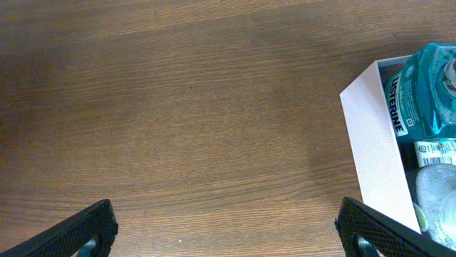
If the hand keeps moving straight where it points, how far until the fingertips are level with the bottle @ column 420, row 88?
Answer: 4.2 in.
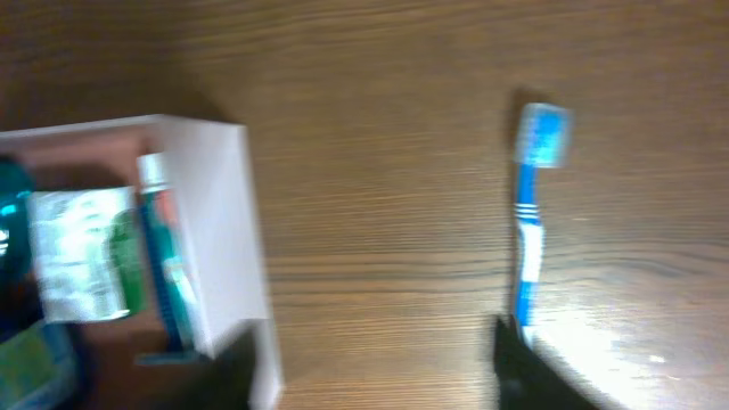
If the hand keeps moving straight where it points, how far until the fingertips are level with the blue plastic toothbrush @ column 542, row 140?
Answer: 5.7 in.
